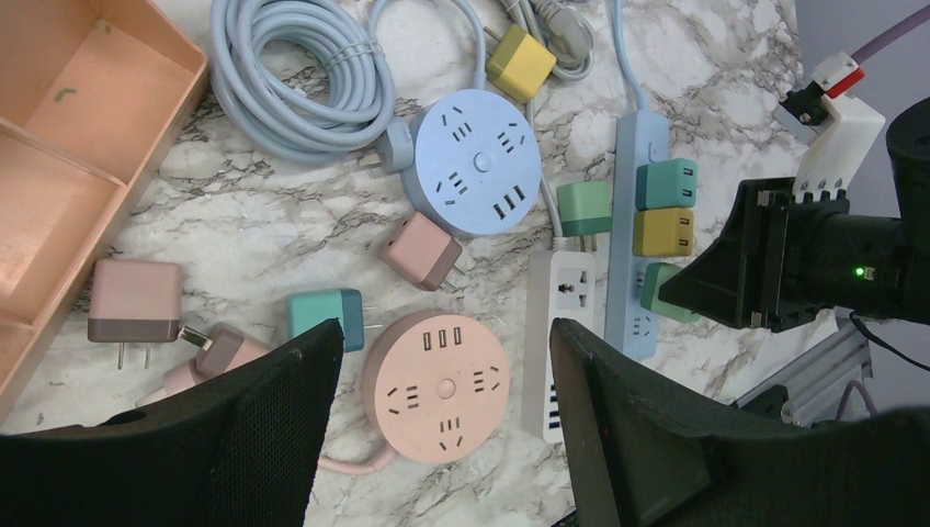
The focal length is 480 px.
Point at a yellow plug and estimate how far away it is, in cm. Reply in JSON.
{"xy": [521, 63], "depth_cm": 36.5}
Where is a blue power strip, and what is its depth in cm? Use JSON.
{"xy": [631, 328], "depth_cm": 43.4}
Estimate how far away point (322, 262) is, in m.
0.327
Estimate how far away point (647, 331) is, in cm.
44.3
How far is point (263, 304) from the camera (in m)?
0.310
